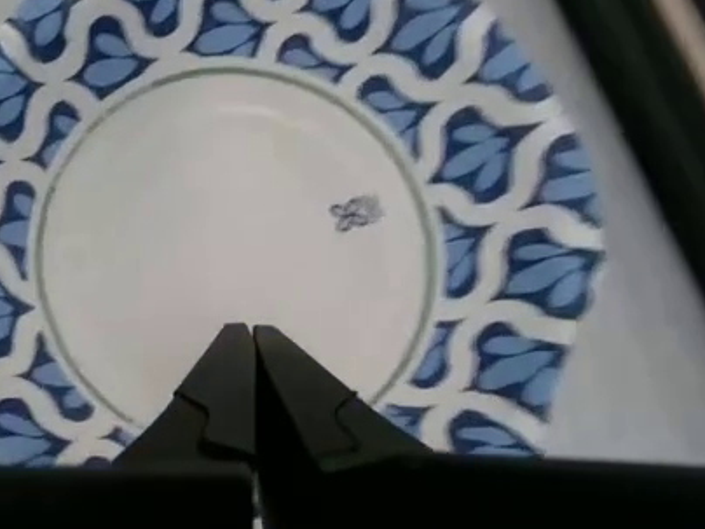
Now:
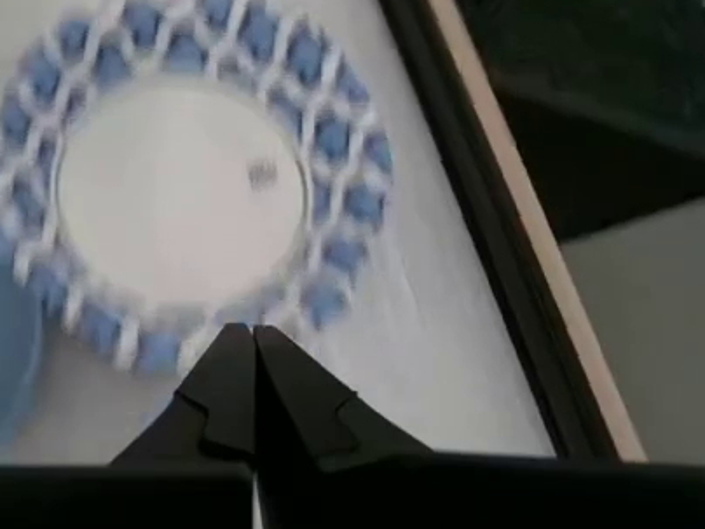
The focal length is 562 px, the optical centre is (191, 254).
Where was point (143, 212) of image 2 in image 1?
[174, 283]
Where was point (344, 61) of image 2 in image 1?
[497, 33]
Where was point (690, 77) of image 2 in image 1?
out of view
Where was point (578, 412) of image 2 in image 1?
out of view
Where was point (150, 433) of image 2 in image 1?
on the gripper
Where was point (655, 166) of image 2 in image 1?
out of view
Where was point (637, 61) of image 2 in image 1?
out of view
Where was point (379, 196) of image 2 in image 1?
[575, 257]
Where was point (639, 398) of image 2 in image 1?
out of view
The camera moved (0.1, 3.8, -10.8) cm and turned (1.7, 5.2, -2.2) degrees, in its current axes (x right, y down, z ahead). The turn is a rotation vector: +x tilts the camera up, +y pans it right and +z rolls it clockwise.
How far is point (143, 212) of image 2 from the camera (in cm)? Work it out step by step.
In image 1: (174, 283)
Lens distortion: small
Corrected for the turn = (174, 283) rotated by (-1.7, -5.2, 2.2) degrees = (121, 298)
Shift in y = 298 - 212 = 86 px
Pixels from centre = 298 - 254 = 44 px
Depth = (focal length * move down - pixels from centre * move ahead) / shift = (562 * 3.8 - 44 * (-10.8)) / 86 = (2135.6 - (-475.2)) / 86 = 2610.8 / 86 = 30.4 cm
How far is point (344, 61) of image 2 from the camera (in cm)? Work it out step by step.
In image 1: (497, 33)
Lens distortion: small
Corrected for the turn = (497, 33) rotated by (-1.7, -5.2, 2.2) degrees = (438, 71)
Shift in x = 438 - 344 = 94 px
Pixels from centre = 438 - 191 = 247 px
Depth = (focal length * move right - pixels from centre * move ahead) / shift = (562 * 0.1 - 247 * (-10.8)) / 94 = (56.2 - (-2667.6)) / 94 = 2723.8 / 94 = 29.0 cm
